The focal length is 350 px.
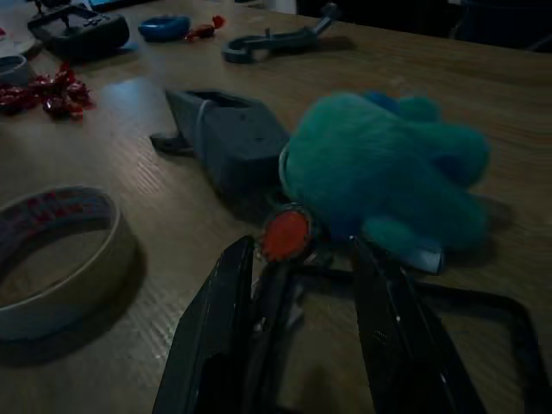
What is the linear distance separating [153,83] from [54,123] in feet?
0.379

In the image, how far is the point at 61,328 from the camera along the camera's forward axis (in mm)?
166

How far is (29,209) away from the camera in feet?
0.664

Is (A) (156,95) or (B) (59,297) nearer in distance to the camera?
(B) (59,297)

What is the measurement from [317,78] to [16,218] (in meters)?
0.290

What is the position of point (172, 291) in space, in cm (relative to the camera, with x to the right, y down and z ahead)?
(-5.4, 4.3, 17.9)

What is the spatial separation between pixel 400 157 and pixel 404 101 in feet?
0.148

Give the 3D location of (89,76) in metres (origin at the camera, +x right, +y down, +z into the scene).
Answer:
(-0.246, -0.174, 0.448)

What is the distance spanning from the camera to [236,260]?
0.297 ft

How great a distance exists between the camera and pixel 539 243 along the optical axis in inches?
6.79

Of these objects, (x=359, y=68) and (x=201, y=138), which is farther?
(x=359, y=68)

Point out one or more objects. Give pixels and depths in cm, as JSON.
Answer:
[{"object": "keys", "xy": [288, 235], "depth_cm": 17.9}]

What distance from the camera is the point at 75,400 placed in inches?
5.59

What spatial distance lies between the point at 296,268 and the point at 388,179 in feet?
0.203

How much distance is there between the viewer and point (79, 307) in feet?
0.539

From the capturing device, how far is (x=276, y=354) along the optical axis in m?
0.146

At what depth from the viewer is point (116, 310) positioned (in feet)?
0.570
